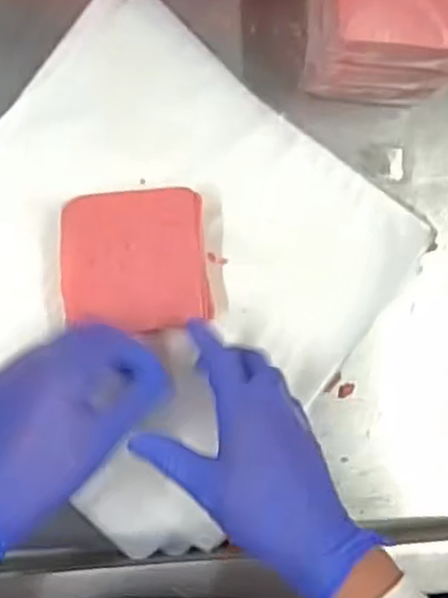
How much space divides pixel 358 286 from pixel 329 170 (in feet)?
0.28

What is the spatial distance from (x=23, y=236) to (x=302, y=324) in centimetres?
20.4

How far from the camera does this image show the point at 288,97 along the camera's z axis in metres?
0.58

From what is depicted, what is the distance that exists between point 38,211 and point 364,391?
26.4 centimetres

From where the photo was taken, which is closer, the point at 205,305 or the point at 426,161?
the point at 205,305

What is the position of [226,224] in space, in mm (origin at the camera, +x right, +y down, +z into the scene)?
(2, -52, 550)

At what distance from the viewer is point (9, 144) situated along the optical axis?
1.767ft

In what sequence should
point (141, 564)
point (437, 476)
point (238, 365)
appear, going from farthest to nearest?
point (437, 476) > point (141, 564) > point (238, 365)

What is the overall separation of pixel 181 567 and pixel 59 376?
157 millimetres

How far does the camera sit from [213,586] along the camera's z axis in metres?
0.49

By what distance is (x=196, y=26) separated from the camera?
0.57m

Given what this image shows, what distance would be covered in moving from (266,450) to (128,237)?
174 millimetres

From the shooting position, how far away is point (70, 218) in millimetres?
511

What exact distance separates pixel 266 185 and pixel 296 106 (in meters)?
0.08

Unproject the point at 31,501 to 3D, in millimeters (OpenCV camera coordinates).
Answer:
(-105, 111, 418)

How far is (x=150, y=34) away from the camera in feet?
1.81

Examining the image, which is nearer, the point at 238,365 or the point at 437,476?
the point at 238,365

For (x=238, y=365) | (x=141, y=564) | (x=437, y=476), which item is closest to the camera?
(x=238, y=365)

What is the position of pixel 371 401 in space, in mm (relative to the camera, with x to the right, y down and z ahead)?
(108, 75, 559)

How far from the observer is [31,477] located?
0.42 metres

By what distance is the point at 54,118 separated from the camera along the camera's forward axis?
543 mm

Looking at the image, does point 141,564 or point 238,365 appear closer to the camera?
point 238,365

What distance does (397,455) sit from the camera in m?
0.56
